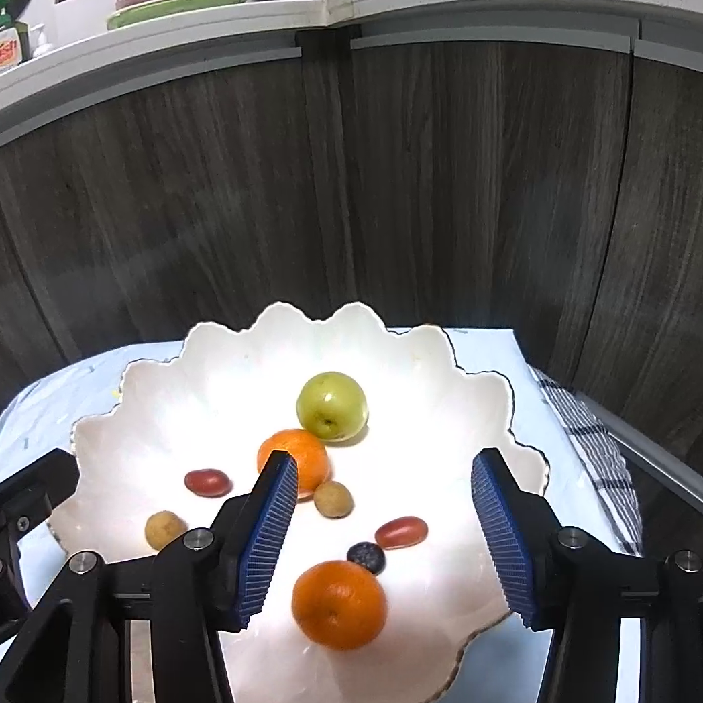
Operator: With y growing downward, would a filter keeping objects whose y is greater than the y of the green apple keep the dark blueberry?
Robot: Yes.
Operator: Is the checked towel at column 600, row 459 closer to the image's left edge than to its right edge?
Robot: No.
